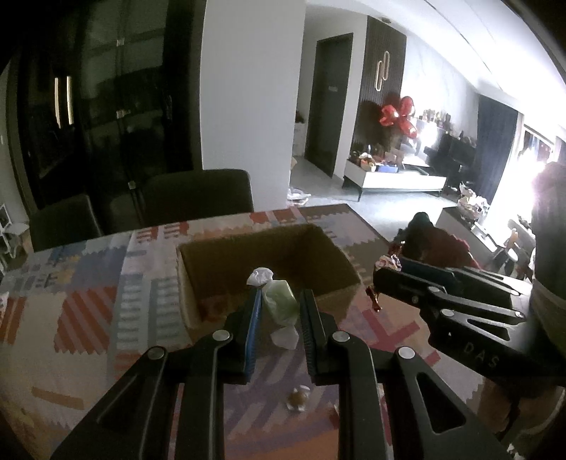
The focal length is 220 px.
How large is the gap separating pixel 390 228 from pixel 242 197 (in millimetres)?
1788

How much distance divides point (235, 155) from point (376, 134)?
6.451 feet

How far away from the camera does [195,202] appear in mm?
658

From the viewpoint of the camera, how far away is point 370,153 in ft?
7.524

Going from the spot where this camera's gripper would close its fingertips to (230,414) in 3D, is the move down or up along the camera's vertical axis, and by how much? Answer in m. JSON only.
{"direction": "down", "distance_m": 0.225}

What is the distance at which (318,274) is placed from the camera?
1.257ft

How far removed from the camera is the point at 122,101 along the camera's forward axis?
84.9 cm

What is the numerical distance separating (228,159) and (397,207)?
205.2cm

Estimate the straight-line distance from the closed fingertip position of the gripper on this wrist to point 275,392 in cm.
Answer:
24.9

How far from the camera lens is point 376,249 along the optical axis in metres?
0.570

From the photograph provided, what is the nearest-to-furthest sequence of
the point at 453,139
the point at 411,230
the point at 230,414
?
the point at 230,414
the point at 411,230
the point at 453,139

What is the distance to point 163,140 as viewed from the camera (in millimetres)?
1118

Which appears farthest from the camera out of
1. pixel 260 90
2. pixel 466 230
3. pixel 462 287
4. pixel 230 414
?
pixel 466 230

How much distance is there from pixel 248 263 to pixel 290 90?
1224 millimetres

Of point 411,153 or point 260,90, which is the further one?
point 411,153

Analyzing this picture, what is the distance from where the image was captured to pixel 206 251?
0.324 metres

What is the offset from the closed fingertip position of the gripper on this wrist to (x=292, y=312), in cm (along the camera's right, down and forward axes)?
(0.7, 0.4, -1.6)

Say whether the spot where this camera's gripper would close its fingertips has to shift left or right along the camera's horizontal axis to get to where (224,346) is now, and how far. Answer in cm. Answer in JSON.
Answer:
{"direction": "left", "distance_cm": 2.1}

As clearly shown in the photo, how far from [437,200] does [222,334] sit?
372.4cm

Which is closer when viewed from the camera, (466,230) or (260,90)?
(260,90)

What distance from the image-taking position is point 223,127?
1.133 metres

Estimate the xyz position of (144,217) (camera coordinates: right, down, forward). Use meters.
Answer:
(-1.013, -0.176, 1.383)

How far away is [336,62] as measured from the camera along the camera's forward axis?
213.0cm

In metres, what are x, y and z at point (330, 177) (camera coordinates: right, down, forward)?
(0.703, -0.894, 2.914)

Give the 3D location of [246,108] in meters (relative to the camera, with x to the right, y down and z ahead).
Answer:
(-0.204, -0.783, 1.103)

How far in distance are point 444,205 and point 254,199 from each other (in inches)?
116.14
